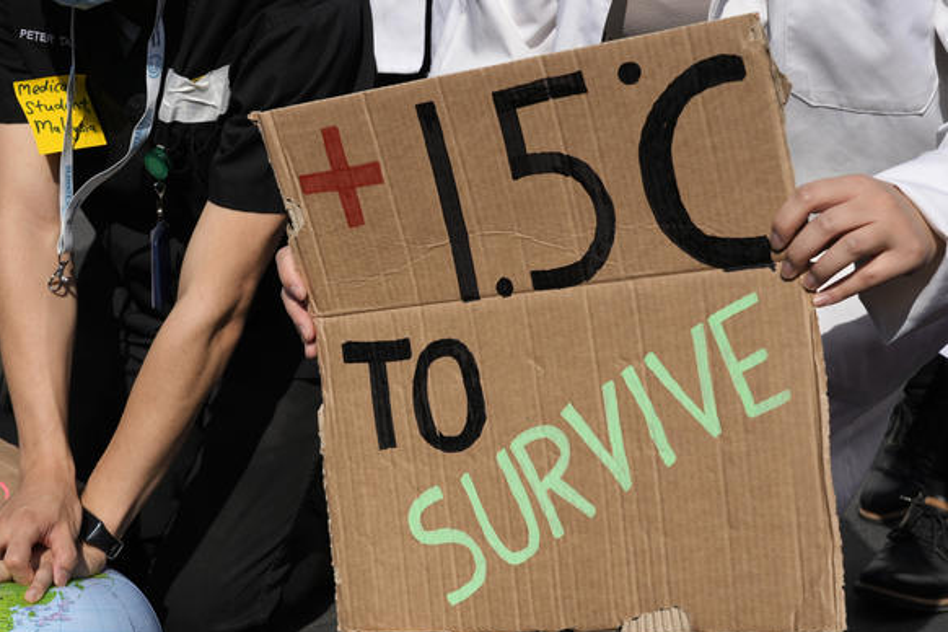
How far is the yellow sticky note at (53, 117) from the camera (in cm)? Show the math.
Endpoints: (51, 75), (77, 150)
Physical size ≈ 13.5 cm
Apparent size = sqrt((77 - 51)^2 + (150 - 75)^2) = 79 px
Focal length ≈ 1190 px
Depth = focal length * physical size / apparent size = 1190 * 13.5 / 79 = 203.4 cm
